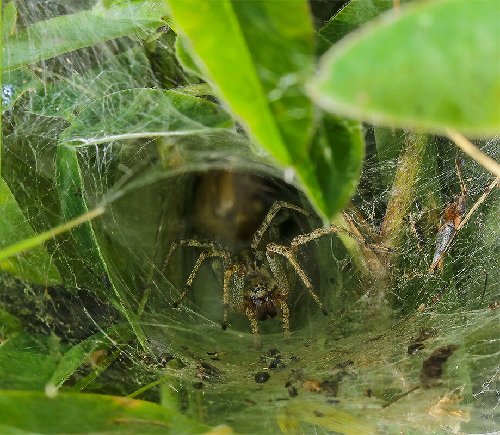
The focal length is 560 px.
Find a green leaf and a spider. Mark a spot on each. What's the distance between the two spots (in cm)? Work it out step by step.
Green leaf: at (86, 231), depth ≈ 7.3 cm
Spider: at (259, 272), depth ≈ 9.7 cm
Offset across the image ≈ 2.4 cm
Depth offset = 9.7 − 7.3 = 2.4 cm
Distance = √(offset across the image² + depth offset²) = √(2.4² + 2.4²) = 3.4 cm
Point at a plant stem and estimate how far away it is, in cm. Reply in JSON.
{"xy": [403, 188], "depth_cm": 7.3}
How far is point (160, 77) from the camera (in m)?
0.079
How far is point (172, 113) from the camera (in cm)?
6.4
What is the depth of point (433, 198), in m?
0.074
